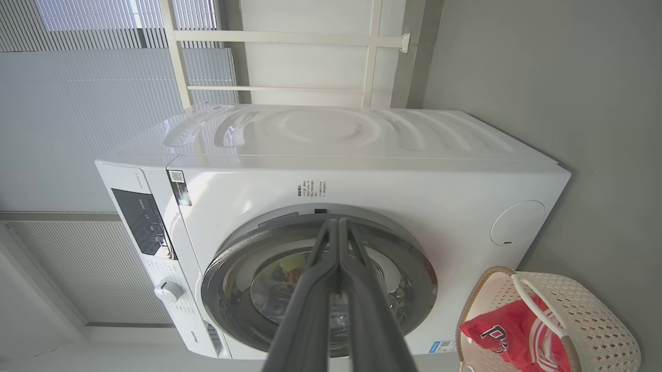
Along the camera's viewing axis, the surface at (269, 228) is 15.3 inches out.
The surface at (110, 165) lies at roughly 15.1 inches from the camera.
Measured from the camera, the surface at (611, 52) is 13.7 inches away.
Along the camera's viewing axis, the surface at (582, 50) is 15.5 inches out.
